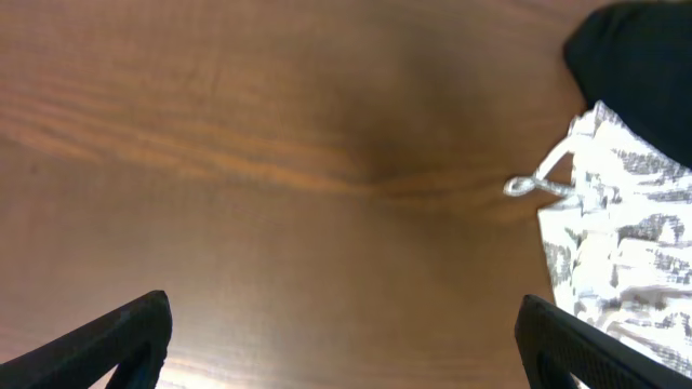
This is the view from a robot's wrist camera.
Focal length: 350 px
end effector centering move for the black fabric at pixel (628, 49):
29.1 centimetres to the right, 5.7 centimetres up
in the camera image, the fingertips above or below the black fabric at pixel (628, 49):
below
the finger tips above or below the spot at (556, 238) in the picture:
below
